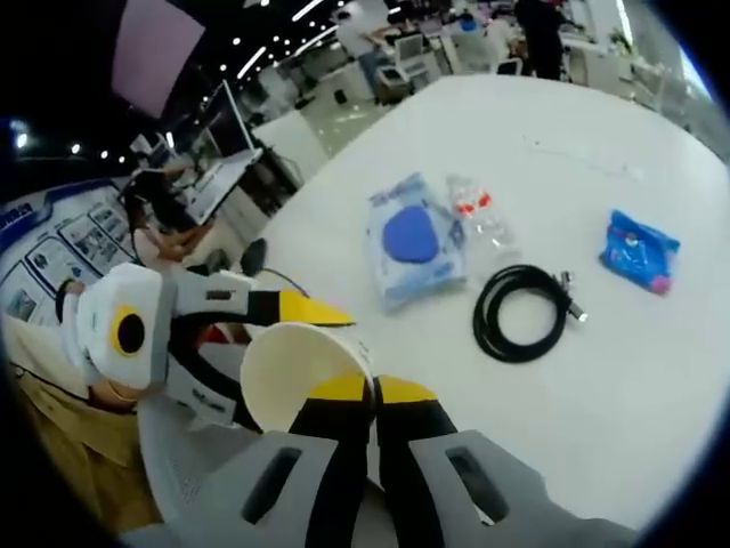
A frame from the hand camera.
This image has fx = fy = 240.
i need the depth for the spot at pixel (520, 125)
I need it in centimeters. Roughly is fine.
40

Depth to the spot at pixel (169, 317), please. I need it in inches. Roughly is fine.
5

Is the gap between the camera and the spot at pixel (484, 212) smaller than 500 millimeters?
yes

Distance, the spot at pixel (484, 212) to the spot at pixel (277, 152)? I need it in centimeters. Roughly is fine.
191

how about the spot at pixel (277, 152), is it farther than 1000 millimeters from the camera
yes

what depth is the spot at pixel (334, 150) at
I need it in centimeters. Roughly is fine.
278

